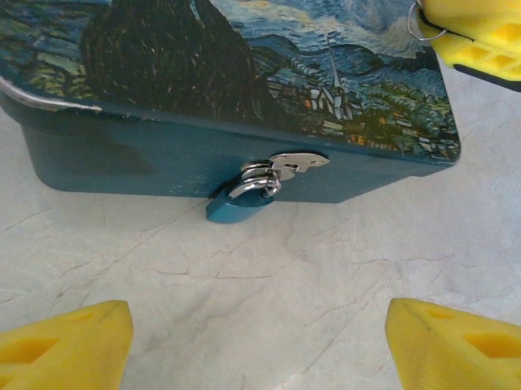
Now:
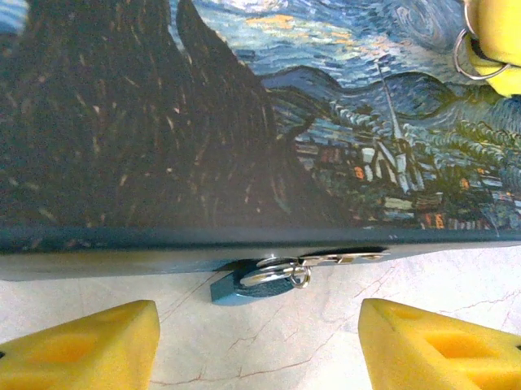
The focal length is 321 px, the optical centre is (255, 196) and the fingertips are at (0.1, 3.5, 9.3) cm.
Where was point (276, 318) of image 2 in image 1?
[248, 241]
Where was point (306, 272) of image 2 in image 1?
[276, 184]
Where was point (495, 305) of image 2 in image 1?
[430, 263]
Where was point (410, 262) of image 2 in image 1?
[363, 218]
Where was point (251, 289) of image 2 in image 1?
[236, 199]
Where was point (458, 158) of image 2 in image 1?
[380, 104]
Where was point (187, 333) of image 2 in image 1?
[180, 239]
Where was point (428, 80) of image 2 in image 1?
[364, 50]
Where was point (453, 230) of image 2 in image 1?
[370, 147]
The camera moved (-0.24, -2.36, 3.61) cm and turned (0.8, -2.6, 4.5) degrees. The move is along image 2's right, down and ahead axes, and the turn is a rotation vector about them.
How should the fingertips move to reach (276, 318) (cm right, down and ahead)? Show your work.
In image 1: (248, 241)
Lens distortion: small
Without the rotation = (248, 241) rotated by (-0.8, 2.6, -4.5) degrees = (266, 245)
Disparity in y = 245 - 318 = -73 px
Pixels from centre = 245 - 196 = 49 px
Depth = (focal length × move down - pixels from centre × move ahead) / disparity = (321 × (-2.36) - 49 × 3.61) / (-73) = (-757.56 - 176.89) / (-73) = -934.45 / (-73) = 12.8 cm
Right of the camera = (x - centre x) × depth / focal length = (276 - 255) × 12.8 / 321 = 0.8 cm
Down from the camera = (y - centre y) × depth / focal length = (318 - 196) × 12.8 / 321 = 4.9 cm
Offset = (right, down, depth) - fingertips = (0.8, 4.9, 12.8) - (0.1, 3.5, 9.3) = (0.7, 1.4, 3.5) cm
If I closed now, would that point be between the fingertips? no
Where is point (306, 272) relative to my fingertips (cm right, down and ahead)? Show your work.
In image 1: (276, 184)
Lens distortion: small
Without the rotation = (276, 184) rotated by (-0.8, 2.6, -4.5) degrees = (290, 186)
Disparity in y = 186 - 272 = -86 px
Pixels from centre = 186 - 196 = -10 px
Depth = (focal length × move down - pixels from centre × move ahead) / disparity = (321 × (-2.36) - (-10) × 3.61) / (-86) = (-757.56 - (-36.1)) / (-86) = -721.46 / (-86) = 8.4 cm
Right of the camera = (x - centre x) × depth / focal length = (306 - 255) × 8.4 / 321 = 1.3 cm
Down from the camera = (y - centre y) × depth / focal length = (272 - 196) × 8.4 / 321 = 2.0 cm
Offset = (right, down, depth) - fingertips = (1.3, 2.0, 8.4) - (0.1, 3.5, 9.3) = (1.2, -1.5, -0.9) cm
If I closed now, would that point be between the fingertips? maybe
